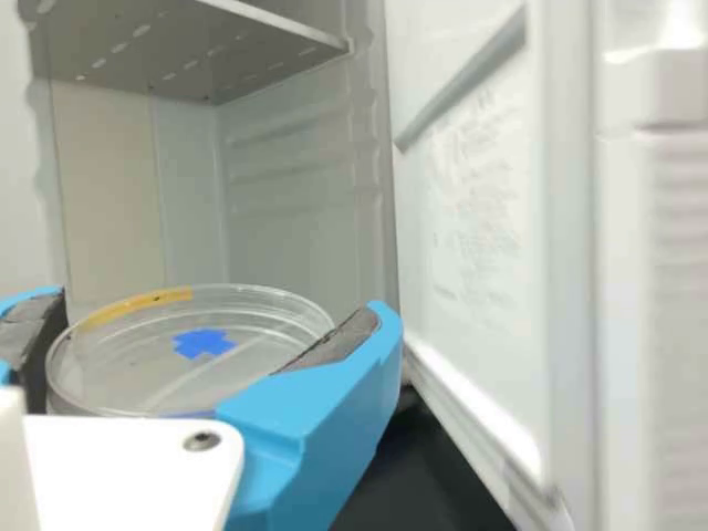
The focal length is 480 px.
What's the range from the camera to the spot at (384,22)? Answer in a sentence.
The camera depth at the spot at (384,22) is 42.3 cm.
how far away is the spot at (339,120) from the camera in this shot
Answer in a sentence.
Relative to the camera, the spot at (339,120) sits at a depth of 47.6 cm.
Compared with the incubator at pixel (292,210), is the spot at (322,44) farther from the camera? (Y/N)
N
camera to the spot at (465,386) distance pls
Answer in a sentence.
The camera sees the spot at (465,386) at a depth of 28.8 cm.
Distance of the incubator at pixel (292,210) relative to the spot at (339,120)? Answer in a sentence.
From the spot at (339,120) to the incubator at pixel (292,210) it is 11.7 cm.
Pick the nearer of the spot at (229,115) and the spot at (94,51). Answer in a sentence.
Comparing the spot at (229,115) with the spot at (94,51), the nearer to the camera is the spot at (94,51).
Give me the range from the camera to the spot at (319,155). Answer in a sentence.
The spot at (319,155) lies at roughly 50.1 cm from the camera.
Taking depth into account, what's the distance between the spot at (384,22) and the spot at (465,386)? Answer in a sentence.
The actual distance between the spot at (384,22) and the spot at (465,386) is close to 31.7 cm.
